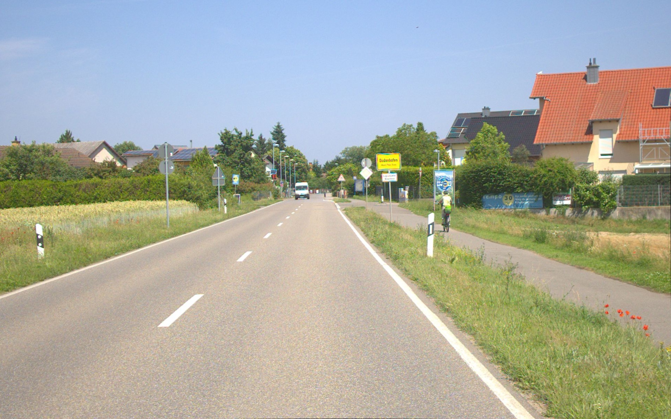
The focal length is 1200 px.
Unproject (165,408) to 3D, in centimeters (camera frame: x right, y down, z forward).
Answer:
(-117, 141, 835)

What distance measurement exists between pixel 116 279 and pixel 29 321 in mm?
6320

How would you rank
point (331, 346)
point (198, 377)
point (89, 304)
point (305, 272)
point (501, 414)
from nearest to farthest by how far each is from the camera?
point (501, 414) → point (198, 377) → point (331, 346) → point (89, 304) → point (305, 272)

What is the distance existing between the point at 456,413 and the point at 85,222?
108 ft

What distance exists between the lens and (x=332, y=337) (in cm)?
1213

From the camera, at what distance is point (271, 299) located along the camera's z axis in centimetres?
1620

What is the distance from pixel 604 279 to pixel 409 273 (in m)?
5.38

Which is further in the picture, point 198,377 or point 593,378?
point 198,377

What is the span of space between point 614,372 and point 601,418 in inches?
80.9

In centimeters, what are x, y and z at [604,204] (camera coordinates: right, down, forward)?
(1660, -2, 7345)

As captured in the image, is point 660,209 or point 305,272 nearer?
point 305,272

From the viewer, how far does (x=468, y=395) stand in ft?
28.8

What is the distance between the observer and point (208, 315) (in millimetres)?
14155

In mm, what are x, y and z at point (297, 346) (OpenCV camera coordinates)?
(-344, 1337, 11398)

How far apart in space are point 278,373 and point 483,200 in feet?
221

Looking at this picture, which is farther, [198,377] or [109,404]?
[198,377]

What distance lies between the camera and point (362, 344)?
11.6 metres

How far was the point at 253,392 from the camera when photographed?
8858mm

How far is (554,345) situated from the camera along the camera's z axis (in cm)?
1061

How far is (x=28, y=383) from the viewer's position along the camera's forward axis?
9.46m

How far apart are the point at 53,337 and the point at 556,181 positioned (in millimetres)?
63782

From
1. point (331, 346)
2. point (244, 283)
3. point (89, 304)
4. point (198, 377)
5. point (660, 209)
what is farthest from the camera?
point (660, 209)

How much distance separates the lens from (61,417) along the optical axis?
7.93m
